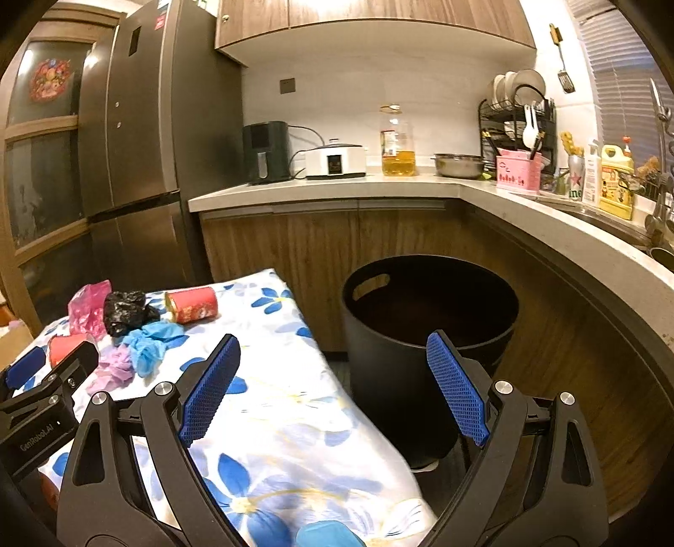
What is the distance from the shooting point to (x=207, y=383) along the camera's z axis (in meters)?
0.076

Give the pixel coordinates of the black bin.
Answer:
(425, 333)

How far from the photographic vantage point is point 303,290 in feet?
3.165

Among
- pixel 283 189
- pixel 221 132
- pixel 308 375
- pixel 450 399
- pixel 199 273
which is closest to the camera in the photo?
pixel 450 399

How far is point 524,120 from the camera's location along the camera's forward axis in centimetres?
71.1

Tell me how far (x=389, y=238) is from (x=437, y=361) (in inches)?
30.38

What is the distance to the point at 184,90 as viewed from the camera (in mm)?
699

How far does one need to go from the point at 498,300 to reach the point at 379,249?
1.908 feet

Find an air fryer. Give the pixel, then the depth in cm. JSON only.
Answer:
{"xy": [267, 152], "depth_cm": 106.4}

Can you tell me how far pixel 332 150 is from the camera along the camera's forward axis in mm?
966

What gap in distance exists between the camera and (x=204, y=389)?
7.3cm

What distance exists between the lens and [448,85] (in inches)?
40.17

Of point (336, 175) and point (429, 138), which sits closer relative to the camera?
point (336, 175)

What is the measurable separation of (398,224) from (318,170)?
1.386 feet

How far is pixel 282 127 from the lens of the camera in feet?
3.556

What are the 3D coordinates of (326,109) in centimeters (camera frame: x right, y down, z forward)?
(-3.7, -83.9, 116.9)

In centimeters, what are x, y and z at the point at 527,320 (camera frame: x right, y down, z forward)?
(38.4, 10.4, 39.3)

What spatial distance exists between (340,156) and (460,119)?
75.3 centimetres

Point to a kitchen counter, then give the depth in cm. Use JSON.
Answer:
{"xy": [337, 185], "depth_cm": 78.6}

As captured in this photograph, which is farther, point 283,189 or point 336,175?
point 336,175
